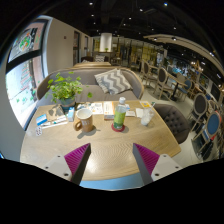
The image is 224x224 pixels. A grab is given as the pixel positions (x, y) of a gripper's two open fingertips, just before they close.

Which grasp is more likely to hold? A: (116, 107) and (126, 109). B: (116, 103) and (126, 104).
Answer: B

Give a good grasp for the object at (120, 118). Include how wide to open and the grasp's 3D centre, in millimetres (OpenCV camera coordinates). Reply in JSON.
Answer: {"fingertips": [[114, 103], [128, 104]], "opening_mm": 73, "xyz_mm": [47, -38, 445]}

